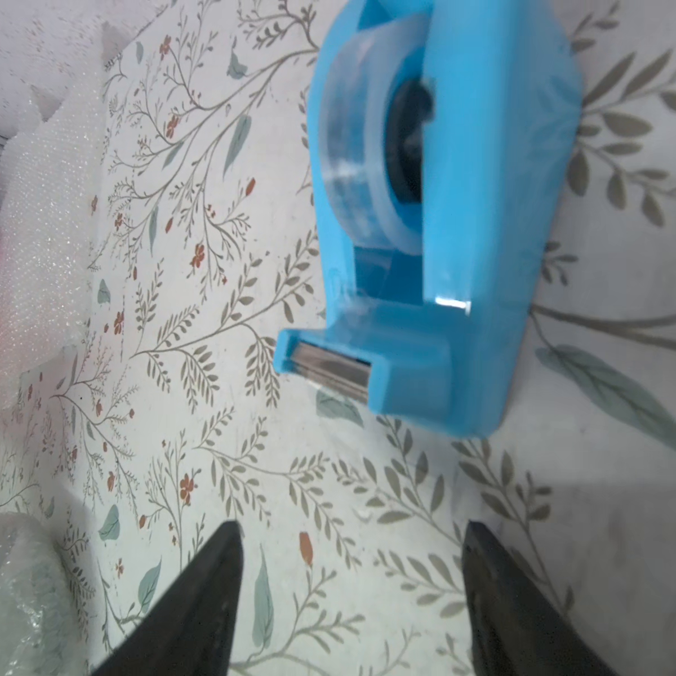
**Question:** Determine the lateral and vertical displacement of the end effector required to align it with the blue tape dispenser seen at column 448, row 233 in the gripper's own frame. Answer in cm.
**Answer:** The sideways and vertical offset from the gripper's axis to the blue tape dispenser seen at column 448, row 233 is 1.9 cm to the right and 7.0 cm up.

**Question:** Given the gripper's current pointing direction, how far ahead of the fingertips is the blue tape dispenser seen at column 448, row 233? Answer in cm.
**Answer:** The blue tape dispenser seen at column 448, row 233 is 1.7 cm ahead.

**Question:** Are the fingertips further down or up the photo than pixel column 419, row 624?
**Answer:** The fingertips are further up in the photo.

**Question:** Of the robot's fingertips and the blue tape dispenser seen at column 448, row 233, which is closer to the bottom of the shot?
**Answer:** The robot's fingertips are nearer the bottom of the shot than the blue tape dispenser seen at column 448, row 233.

